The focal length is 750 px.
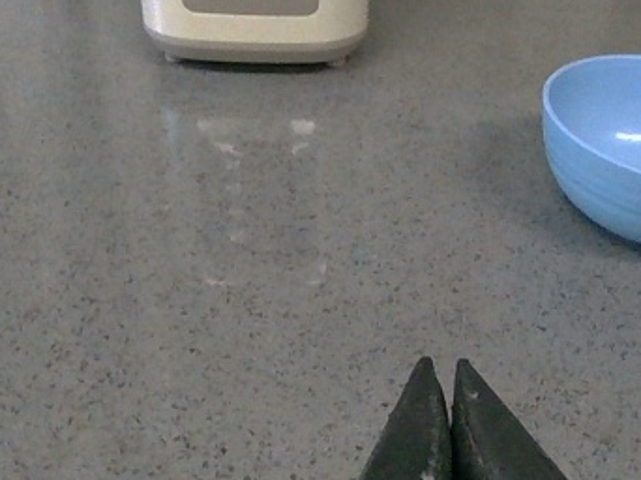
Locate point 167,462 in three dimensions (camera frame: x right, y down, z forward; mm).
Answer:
(-50, 73, 248)

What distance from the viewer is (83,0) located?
0.609 meters

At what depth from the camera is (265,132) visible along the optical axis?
0.434 metres

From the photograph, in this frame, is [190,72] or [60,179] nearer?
[60,179]

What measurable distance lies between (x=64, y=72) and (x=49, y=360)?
0.270 metres

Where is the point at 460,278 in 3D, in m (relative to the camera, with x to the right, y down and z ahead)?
(0.062, 0.017, 0.327)

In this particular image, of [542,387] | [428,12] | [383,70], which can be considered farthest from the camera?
[428,12]

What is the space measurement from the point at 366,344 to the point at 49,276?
0.456 feet

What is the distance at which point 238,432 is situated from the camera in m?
0.258

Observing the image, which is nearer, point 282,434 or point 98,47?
point 282,434

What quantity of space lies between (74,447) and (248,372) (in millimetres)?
65

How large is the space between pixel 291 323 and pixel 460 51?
314 mm

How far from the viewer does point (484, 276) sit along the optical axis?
328mm

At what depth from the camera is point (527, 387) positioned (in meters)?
0.276

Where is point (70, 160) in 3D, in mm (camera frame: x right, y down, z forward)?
(-132, -42, 404)

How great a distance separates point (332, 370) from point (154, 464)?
72mm

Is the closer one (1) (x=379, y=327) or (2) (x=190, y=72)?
(1) (x=379, y=327)

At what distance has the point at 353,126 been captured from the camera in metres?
0.440

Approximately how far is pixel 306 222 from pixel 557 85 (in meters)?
0.141

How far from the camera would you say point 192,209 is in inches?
14.48

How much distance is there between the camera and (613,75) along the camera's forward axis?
1.263 feet

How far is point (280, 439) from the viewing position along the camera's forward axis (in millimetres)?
256

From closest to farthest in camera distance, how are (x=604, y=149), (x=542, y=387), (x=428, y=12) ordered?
(x=542, y=387) < (x=604, y=149) < (x=428, y=12)
